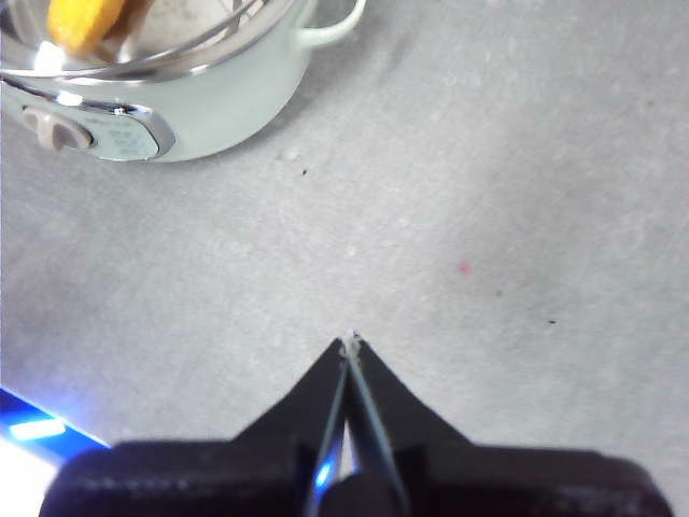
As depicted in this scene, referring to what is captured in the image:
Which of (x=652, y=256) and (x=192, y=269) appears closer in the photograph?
(x=192, y=269)

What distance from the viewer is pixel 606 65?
47.7 centimetres

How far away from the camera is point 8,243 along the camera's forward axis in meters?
0.364

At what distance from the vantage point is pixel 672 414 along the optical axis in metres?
0.428

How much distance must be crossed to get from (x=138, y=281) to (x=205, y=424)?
0.120m

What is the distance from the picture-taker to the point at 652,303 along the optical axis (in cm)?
44.3

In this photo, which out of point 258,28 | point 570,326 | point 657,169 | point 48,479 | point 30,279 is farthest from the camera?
point 657,169

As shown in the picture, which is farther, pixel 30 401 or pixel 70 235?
pixel 70 235

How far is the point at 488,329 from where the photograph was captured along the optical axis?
413 mm

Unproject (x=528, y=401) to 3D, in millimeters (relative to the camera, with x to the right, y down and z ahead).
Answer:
(147, 121, 408)

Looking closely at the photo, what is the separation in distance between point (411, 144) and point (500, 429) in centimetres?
25.2

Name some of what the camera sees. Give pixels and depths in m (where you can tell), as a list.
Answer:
- blue glow (32,425)
- pot (206,102): 0.302 m

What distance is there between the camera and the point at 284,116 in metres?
0.415

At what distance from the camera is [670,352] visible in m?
0.437

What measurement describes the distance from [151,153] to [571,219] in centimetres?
35.5

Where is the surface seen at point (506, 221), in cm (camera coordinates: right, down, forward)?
(13.6, -3.2, 43.2)

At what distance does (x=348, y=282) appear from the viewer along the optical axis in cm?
40.1

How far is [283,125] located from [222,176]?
0.068 meters
